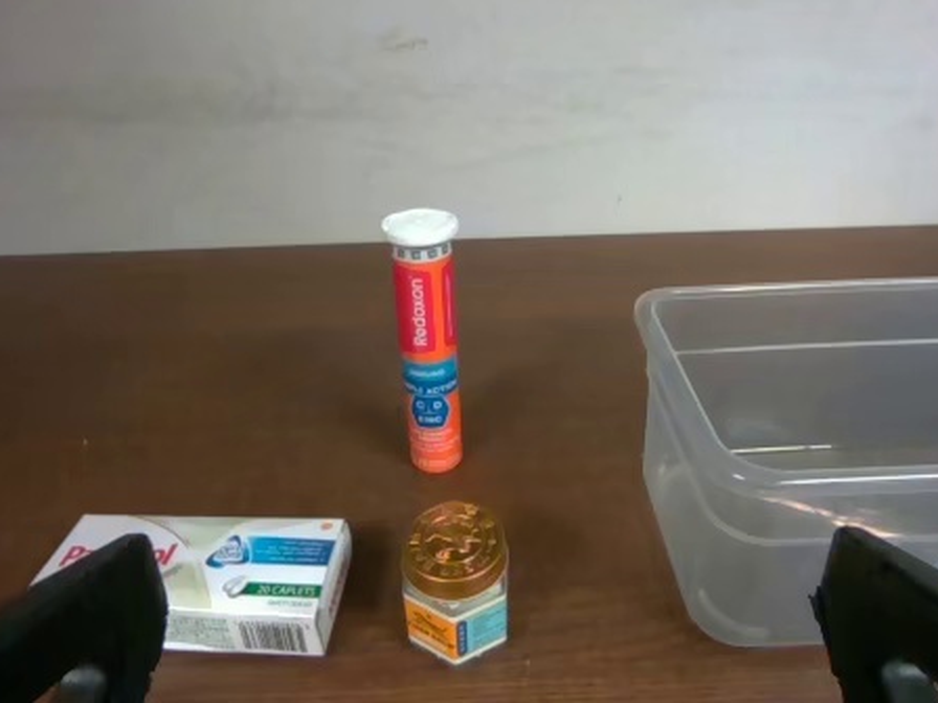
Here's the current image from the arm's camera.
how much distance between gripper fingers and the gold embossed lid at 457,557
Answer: About 158 millimeters straight-line.
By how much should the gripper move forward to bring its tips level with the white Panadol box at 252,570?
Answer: 126 millimeters from the fingertips.
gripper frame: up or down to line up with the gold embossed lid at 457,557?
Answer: It's down.
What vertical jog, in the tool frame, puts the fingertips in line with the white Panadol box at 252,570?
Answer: Go 131 millimeters down.
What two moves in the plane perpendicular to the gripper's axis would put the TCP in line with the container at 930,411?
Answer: Move the gripper 227 millimeters right and 123 millimeters down.
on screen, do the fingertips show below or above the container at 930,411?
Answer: The fingertips appear below the container at 930,411 in the picture.
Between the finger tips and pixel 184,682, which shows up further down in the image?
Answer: In the image, pixel 184,682 appears further down.
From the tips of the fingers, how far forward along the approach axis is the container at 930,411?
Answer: 228 millimeters along the approach axis.
